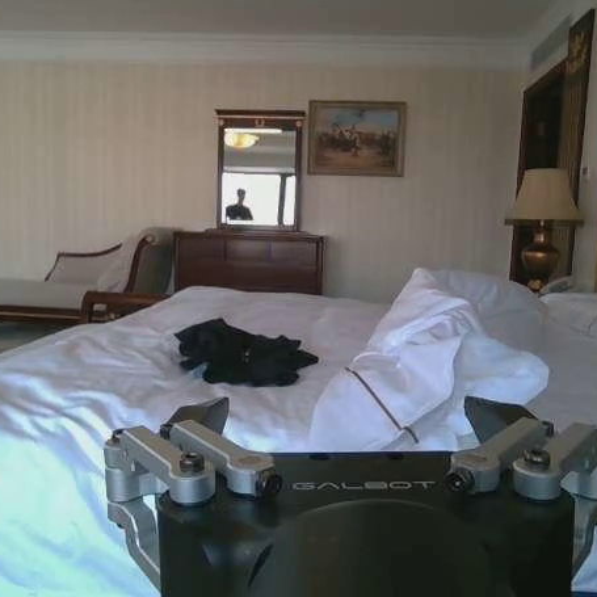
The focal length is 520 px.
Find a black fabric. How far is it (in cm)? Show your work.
Position in the image: (240, 357)
Opposite edges: (180, 347), (317, 359)
Span in pixels = sqrt((317 - 180)**2 + (359 - 347)**2) = 138 px
Actual span ~ 31.7 cm
Distance from the camera = focal length * actual span / span in pixels = 520 * 31.7 / 138 = 119.4 cm
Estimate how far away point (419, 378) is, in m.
0.697
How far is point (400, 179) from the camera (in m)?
4.245
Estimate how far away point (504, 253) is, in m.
4.266
